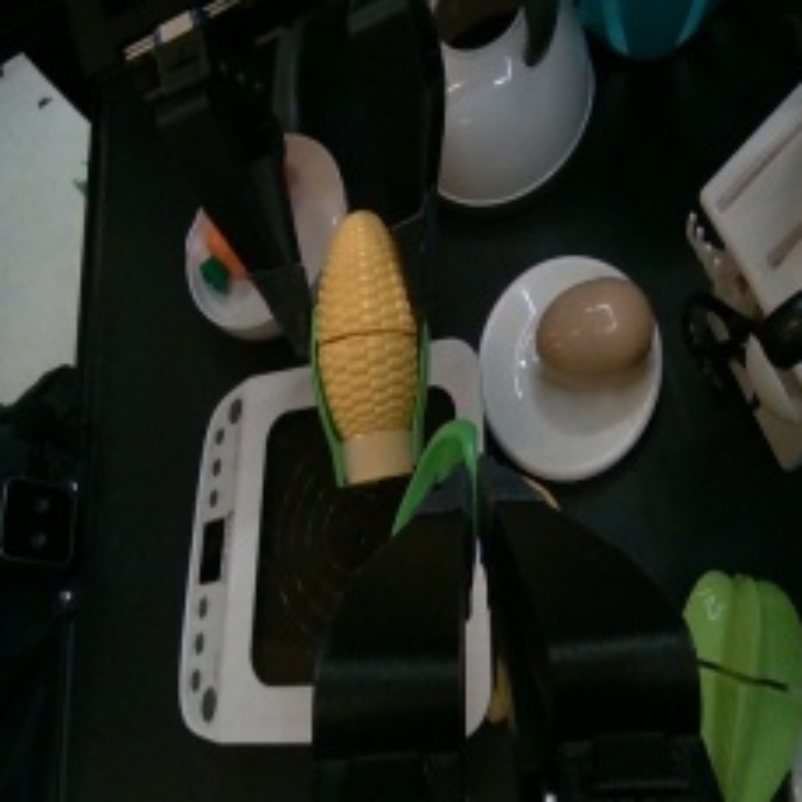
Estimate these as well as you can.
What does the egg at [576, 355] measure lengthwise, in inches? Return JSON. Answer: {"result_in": 2.2}
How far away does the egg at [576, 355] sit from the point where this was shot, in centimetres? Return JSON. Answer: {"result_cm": 27.6}
